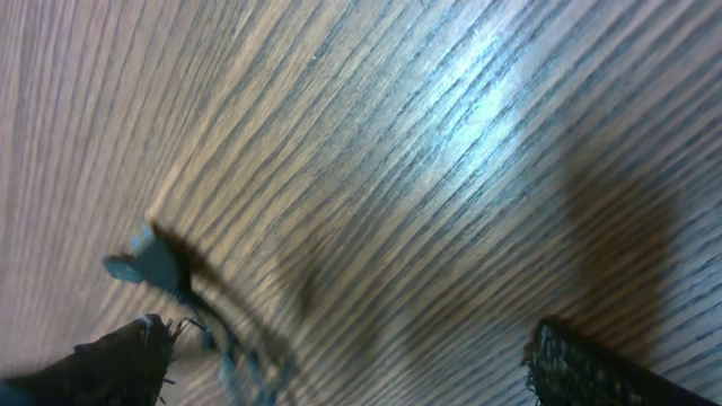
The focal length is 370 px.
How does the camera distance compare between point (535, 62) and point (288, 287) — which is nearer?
point (535, 62)

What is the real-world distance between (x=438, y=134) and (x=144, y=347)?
0.09m

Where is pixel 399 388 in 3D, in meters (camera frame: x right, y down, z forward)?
(0.014, 0.063, 0.123)

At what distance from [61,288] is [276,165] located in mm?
186

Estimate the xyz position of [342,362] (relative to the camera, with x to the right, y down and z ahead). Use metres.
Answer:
(-0.006, 0.058, 0.132)

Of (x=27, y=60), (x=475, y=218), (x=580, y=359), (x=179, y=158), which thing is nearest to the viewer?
(x=580, y=359)

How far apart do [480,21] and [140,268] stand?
0.583 feet

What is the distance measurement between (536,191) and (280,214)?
0.274 ft

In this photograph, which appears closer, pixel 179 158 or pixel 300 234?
pixel 300 234

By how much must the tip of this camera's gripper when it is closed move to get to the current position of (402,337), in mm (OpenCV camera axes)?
(15, 10, 25)

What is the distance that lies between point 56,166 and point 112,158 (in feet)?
0.17

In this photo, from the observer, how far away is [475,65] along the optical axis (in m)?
0.09

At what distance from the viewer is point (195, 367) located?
0.17 metres

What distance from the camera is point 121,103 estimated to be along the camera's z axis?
6.34 inches

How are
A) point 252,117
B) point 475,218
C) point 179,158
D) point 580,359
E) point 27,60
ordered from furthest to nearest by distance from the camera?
point 27,60 > point 179,158 > point 252,117 > point 475,218 > point 580,359

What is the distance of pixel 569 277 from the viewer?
0.308 ft

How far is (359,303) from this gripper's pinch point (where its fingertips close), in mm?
29

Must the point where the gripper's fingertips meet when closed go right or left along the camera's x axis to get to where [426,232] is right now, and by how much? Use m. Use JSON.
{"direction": "right", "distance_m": 0.021}

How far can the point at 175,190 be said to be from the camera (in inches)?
6.10

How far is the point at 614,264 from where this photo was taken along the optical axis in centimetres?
8.9

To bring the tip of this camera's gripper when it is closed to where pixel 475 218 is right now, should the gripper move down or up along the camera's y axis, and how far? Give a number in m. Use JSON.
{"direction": "up", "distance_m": 0.030}

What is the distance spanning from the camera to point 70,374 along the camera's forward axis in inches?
2.50

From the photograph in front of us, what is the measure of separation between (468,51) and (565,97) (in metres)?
0.03

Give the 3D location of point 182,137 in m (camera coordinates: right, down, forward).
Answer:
(-0.071, -0.026, 0.147)

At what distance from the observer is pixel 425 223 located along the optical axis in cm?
10.9

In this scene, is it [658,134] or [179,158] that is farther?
[179,158]

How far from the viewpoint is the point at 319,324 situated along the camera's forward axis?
13.4 centimetres
